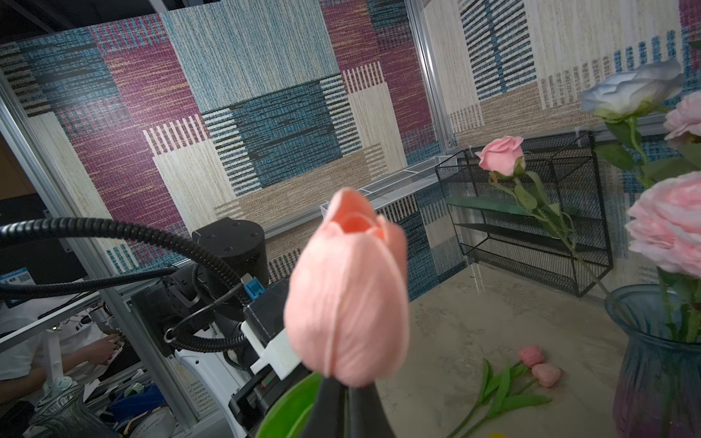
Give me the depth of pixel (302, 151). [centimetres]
Its depth is about 71.9 centimetres.

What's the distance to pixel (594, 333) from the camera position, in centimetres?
52.7 centimetres.

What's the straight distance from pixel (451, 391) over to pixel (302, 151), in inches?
I get 26.0 inches.

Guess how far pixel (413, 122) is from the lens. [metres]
That's 0.823 metres.

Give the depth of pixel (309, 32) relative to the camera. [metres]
The depth is 0.682 metres.

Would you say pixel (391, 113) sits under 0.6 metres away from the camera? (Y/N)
N.

